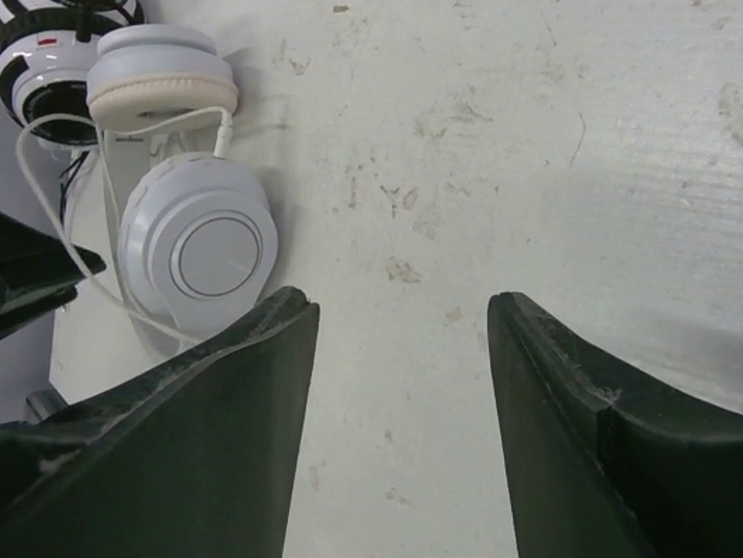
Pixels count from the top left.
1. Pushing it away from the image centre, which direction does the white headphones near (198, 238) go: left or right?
left
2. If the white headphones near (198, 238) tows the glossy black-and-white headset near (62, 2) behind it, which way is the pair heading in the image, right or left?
right
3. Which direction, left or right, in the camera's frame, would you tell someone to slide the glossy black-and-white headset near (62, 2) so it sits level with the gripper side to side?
right
